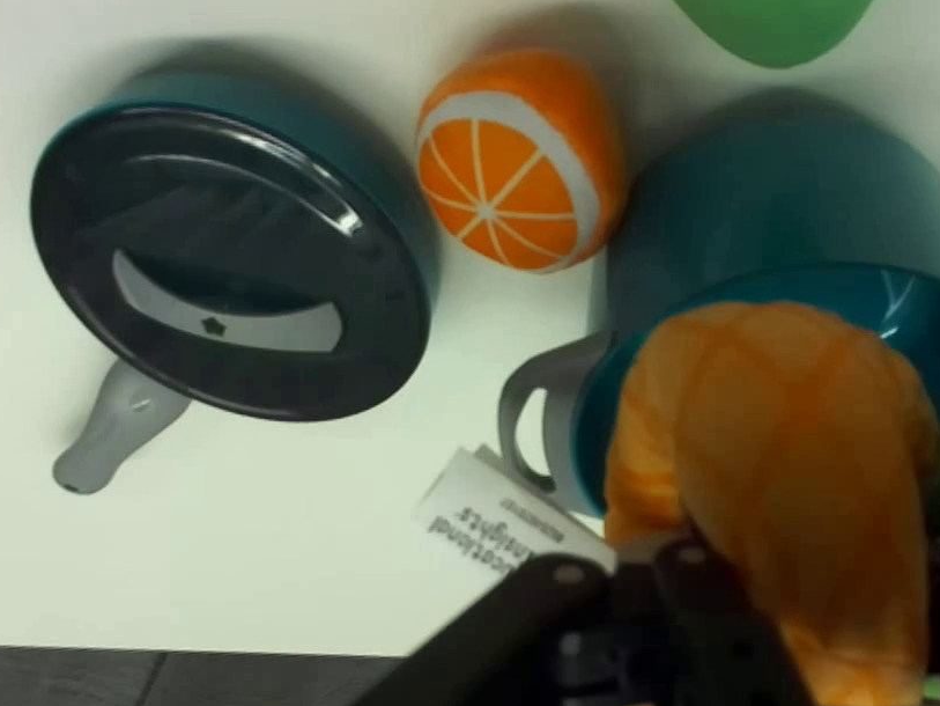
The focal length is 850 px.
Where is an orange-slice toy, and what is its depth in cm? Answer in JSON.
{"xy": [513, 159], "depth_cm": 19.9}
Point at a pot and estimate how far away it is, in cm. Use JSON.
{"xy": [804, 205], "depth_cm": 18.8}
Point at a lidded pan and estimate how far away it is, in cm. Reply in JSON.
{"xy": [236, 251], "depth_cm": 23.1}
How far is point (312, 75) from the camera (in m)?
0.229
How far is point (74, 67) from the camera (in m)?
0.232
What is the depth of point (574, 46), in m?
0.221
